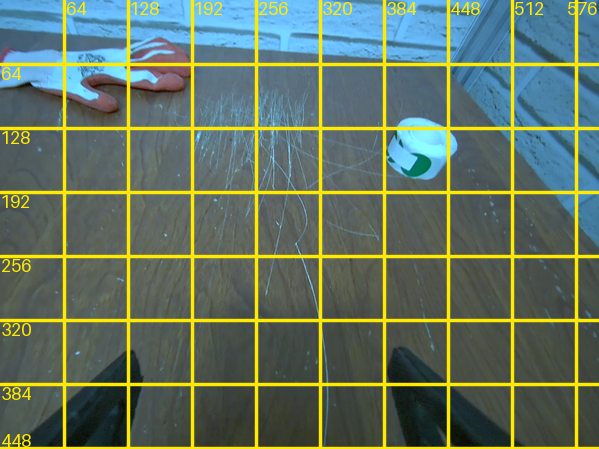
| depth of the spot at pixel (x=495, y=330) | 0.187 m. |
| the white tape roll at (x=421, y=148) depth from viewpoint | 0.240 m. |
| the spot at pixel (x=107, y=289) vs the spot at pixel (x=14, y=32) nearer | The spot at pixel (x=107, y=289). |
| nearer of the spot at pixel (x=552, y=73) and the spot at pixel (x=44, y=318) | The spot at pixel (x=44, y=318). |
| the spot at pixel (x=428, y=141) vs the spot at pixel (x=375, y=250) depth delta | 0.049 m. |
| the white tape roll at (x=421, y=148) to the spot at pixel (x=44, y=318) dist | 0.304 m. |
